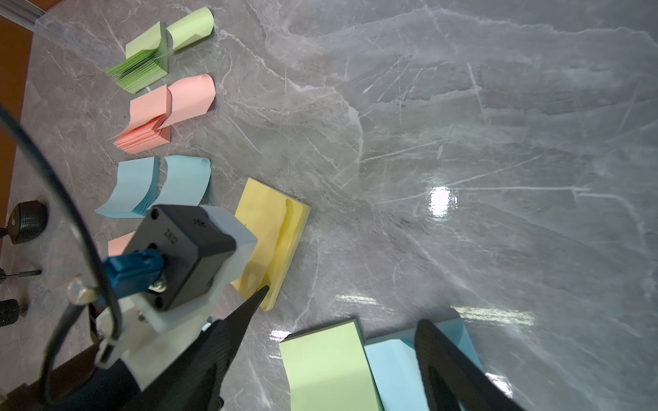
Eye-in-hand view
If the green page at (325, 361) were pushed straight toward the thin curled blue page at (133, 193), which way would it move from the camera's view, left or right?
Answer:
Left
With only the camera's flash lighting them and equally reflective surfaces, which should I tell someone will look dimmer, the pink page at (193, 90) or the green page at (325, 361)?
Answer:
The pink page
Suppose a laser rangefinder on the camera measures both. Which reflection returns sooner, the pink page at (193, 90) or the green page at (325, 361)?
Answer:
The green page
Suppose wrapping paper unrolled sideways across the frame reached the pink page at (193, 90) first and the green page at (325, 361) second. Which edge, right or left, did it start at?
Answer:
Left
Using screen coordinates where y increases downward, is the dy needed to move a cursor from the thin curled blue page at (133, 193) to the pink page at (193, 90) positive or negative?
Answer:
Negative
